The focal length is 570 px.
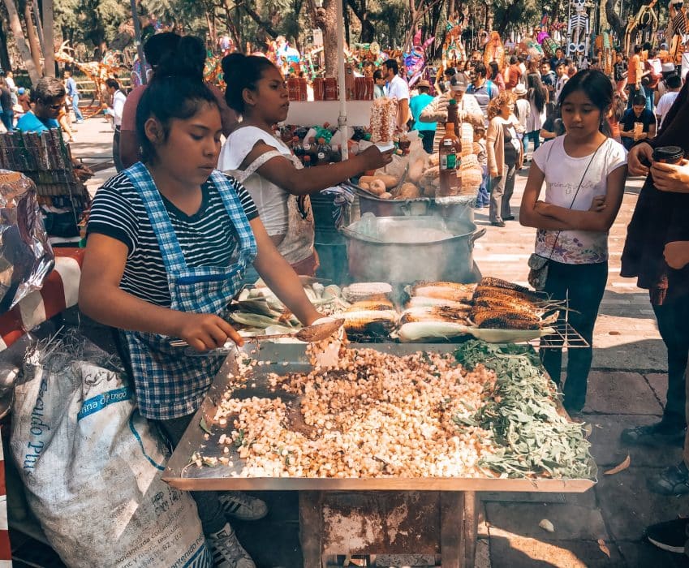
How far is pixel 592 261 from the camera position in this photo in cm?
325

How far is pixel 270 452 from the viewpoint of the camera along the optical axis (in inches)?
82.7

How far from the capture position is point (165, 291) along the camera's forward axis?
2.14m

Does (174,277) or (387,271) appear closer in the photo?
(174,277)

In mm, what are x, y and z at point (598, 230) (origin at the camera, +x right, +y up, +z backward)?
(1389, 295, -3092)

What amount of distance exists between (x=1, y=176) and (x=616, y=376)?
416 centimetres

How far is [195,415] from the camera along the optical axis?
7.32ft

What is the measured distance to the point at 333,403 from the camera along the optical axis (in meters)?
2.37

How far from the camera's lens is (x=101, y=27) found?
1725 inches

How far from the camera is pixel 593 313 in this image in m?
3.37

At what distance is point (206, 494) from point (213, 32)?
39.1m

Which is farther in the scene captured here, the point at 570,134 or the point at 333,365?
the point at 570,134

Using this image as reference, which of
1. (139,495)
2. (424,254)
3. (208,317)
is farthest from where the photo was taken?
(424,254)

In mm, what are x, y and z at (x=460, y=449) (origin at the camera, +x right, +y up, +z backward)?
(419, -599, -2041)

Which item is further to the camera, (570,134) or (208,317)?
(570,134)

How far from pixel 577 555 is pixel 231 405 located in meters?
1.83

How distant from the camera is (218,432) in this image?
2240 millimetres

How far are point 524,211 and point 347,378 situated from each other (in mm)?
1560

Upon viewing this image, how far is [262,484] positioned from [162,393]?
70cm

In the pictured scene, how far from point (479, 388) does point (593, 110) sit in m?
1.68

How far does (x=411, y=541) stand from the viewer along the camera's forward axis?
2.06 m

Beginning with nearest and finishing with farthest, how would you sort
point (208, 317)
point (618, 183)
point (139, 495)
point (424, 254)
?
point (208, 317) < point (139, 495) < point (618, 183) < point (424, 254)

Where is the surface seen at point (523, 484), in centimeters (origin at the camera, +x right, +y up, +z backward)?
(57, -64, -180)
